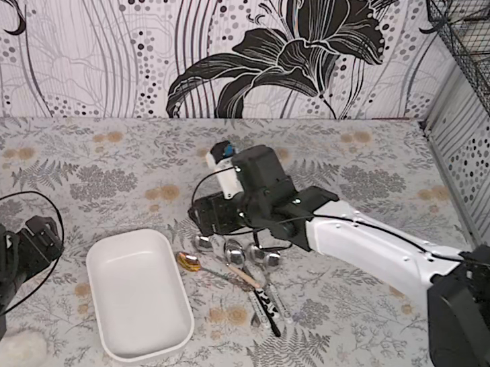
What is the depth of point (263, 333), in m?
0.897
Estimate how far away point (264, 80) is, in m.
1.182
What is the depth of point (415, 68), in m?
1.163
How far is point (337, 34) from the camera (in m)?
1.094
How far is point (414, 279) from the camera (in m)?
0.511
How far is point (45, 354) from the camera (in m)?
0.867
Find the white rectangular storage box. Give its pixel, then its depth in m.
(141, 296), 0.940 m
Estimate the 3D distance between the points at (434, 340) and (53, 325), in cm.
64.9
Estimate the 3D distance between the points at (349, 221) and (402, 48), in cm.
69.2
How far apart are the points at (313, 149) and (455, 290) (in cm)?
74.1
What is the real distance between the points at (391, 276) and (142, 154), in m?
0.727
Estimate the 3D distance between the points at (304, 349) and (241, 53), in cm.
63.8
